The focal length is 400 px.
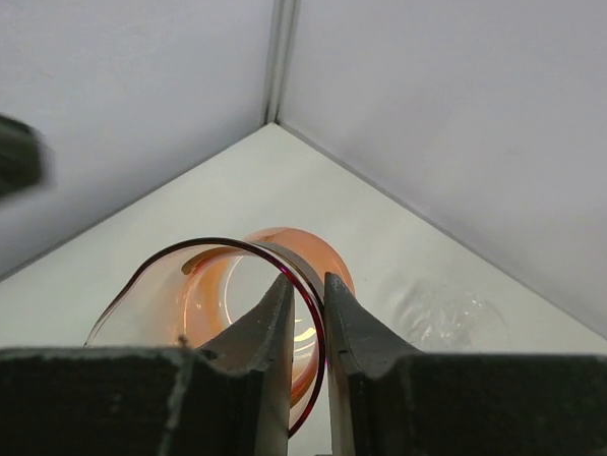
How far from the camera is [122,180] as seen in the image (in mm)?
611

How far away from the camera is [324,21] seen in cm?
64.4

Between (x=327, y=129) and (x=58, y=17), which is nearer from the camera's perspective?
(x=58, y=17)

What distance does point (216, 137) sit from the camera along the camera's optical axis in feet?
2.396

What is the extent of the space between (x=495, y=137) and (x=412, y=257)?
0.216 meters

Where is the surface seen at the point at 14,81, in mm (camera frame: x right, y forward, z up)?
(-299, 418, 151)

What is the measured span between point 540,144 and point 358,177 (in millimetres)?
308

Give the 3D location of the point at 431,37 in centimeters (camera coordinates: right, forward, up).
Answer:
(18.0, 55.4, 26.7)

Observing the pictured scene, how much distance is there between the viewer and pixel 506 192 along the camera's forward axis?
1.988 ft

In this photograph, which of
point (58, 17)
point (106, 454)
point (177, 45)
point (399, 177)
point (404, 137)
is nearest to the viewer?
point (106, 454)

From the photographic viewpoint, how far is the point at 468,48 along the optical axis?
532 millimetres

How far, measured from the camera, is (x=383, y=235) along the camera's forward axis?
653 millimetres

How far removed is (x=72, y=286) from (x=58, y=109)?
0.704 feet

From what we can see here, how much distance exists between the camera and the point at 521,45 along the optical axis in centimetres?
49.2

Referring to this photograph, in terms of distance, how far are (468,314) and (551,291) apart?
0.583 ft

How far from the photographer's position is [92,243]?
54.5cm

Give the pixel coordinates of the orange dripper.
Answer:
(228,296)

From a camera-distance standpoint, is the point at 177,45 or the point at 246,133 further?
the point at 246,133
